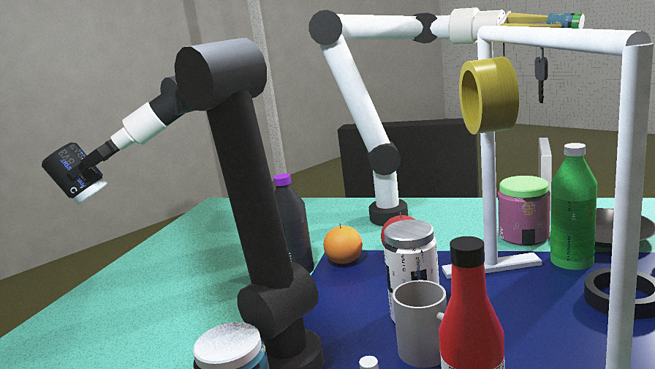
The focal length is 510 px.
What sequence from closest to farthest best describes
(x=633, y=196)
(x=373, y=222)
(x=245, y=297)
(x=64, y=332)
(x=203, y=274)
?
(x=633, y=196) → (x=245, y=297) → (x=64, y=332) → (x=203, y=274) → (x=373, y=222)

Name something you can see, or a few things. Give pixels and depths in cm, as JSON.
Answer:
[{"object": "battery", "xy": [566, 20], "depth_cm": 98.1}, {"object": "key", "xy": [541, 75], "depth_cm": 58.6}, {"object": "bottle", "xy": [294, 222], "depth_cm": 89.0}, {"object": "jar", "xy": [524, 210], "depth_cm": 90.1}]

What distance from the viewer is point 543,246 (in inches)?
36.09

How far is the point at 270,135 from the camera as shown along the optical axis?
9.435ft

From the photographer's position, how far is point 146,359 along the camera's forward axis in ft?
2.443

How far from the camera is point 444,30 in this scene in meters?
1.100

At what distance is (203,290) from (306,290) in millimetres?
349

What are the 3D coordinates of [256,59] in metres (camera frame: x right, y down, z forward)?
(-0.080, -0.140, 0.574)

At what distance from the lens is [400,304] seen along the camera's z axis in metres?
0.637

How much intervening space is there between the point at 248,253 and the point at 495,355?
298 millimetres

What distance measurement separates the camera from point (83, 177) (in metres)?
0.936

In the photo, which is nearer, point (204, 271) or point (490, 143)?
point (490, 143)

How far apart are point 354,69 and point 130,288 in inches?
23.58

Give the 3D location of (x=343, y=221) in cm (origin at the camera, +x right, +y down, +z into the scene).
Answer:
(3.5, 8.3, 114.3)

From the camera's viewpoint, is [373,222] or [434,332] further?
[373,222]

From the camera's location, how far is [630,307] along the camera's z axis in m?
0.477

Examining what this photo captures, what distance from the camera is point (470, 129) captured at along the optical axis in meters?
0.717

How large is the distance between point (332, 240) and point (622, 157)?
1.812 ft
